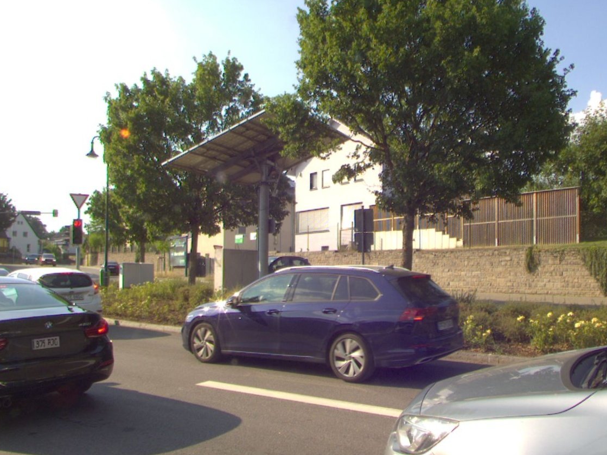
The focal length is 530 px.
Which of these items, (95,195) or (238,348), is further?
(95,195)

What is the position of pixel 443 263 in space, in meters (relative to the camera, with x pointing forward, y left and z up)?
(26.47, -7.14, -1.73)

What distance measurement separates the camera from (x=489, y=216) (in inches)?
1066

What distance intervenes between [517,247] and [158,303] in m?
16.1

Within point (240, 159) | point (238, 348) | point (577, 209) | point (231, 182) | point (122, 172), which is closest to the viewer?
point (238, 348)

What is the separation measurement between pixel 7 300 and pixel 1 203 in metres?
57.1

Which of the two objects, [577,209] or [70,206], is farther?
[70,206]

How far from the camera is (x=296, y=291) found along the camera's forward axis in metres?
7.45

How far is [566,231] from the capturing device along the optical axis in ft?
78.1

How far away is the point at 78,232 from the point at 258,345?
2015 cm

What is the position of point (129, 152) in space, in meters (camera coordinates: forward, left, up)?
(17.46, 5.48, 2.27)

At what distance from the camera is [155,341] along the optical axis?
1071 centimetres

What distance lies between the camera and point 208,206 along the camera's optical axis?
17.8m

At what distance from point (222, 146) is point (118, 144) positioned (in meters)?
5.52

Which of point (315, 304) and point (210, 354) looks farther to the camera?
point (210, 354)

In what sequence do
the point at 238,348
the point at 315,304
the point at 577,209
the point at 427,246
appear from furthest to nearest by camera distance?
the point at 427,246 → the point at 577,209 → the point at 238,348 → the point at 315,304

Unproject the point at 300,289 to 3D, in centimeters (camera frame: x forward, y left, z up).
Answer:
(739, 4, -84)

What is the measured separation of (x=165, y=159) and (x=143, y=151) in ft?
3.79

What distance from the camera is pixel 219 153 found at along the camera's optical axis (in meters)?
15.0

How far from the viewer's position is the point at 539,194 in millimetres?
25013

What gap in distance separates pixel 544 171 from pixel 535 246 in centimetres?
1385

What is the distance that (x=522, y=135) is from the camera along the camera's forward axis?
8837 mm

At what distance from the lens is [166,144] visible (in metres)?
18.9
